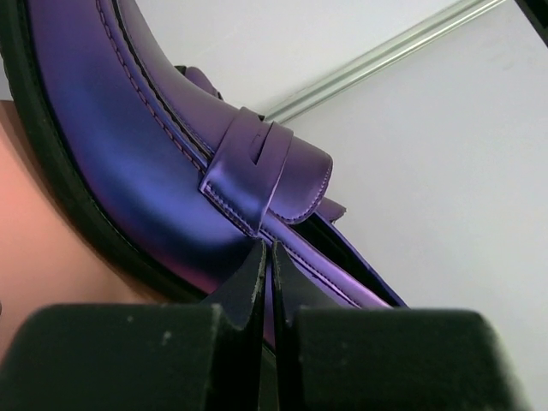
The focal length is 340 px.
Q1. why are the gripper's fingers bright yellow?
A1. they aren't, they're black

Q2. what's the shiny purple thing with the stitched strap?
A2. a loafer-style shoe

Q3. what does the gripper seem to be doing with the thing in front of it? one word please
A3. grasping

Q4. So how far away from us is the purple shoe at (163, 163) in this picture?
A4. About 13.0 centimetres.

